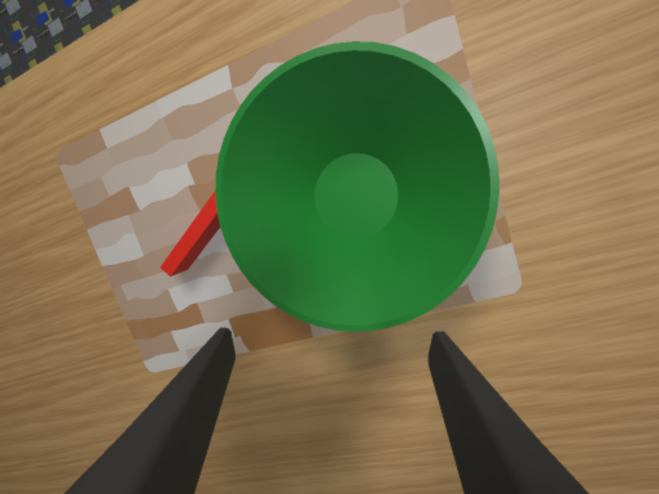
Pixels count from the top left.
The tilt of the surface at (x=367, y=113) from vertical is 41°.
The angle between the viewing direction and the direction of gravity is 16°.
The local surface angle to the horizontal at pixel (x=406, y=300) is 50°.
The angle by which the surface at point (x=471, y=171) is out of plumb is 40°.
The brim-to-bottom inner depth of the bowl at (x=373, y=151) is 1.9 inches.
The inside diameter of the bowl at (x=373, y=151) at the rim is 5.7 inches.
